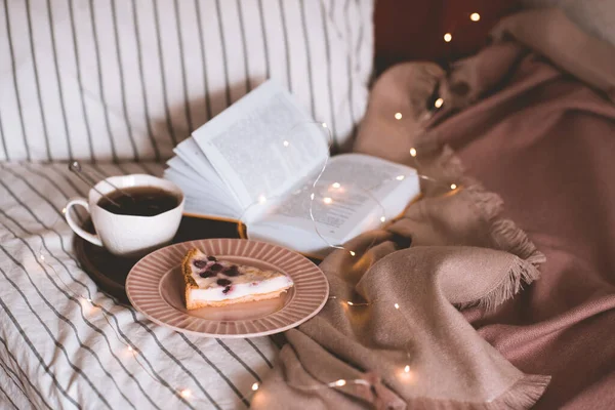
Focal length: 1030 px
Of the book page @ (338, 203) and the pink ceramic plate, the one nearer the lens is the pink ceramic plate.
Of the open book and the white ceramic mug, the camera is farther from the open book.
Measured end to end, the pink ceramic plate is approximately 19 cm.
